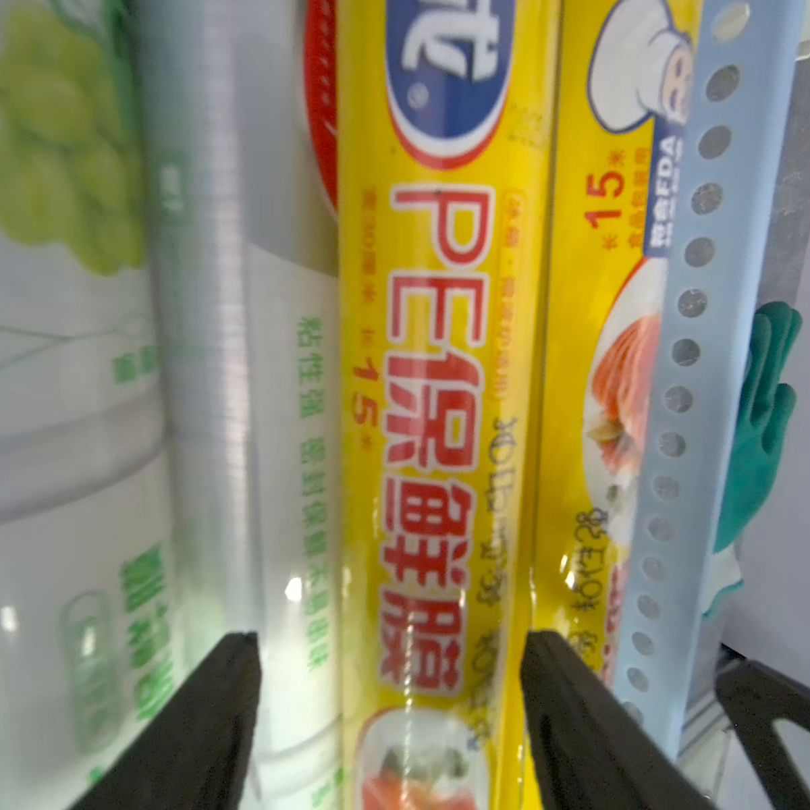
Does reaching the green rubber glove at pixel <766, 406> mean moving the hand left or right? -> right
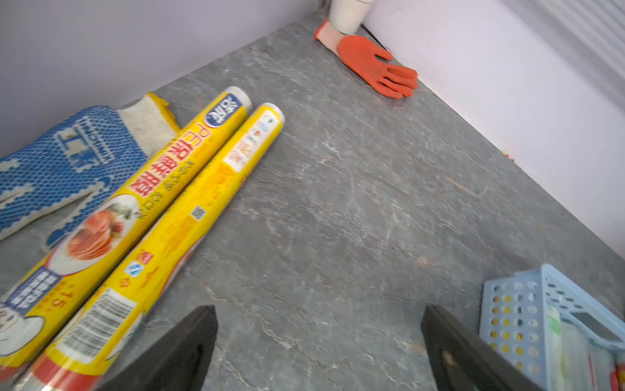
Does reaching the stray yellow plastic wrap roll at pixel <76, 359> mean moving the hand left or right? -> left
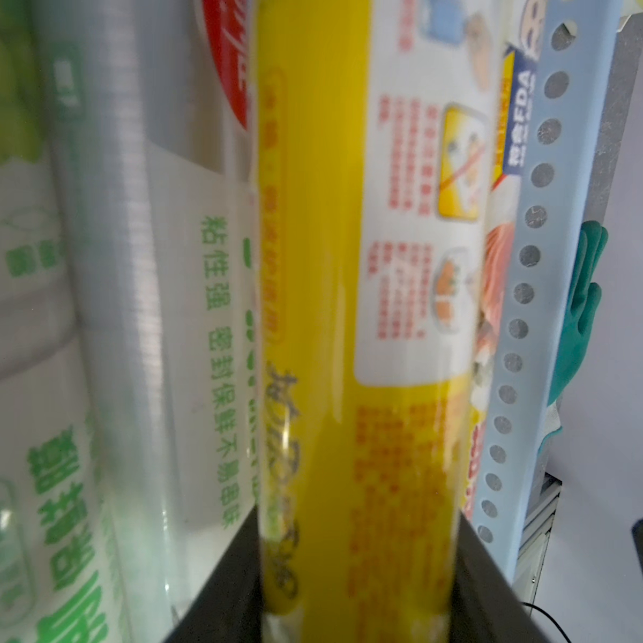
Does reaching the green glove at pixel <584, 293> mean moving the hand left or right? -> right
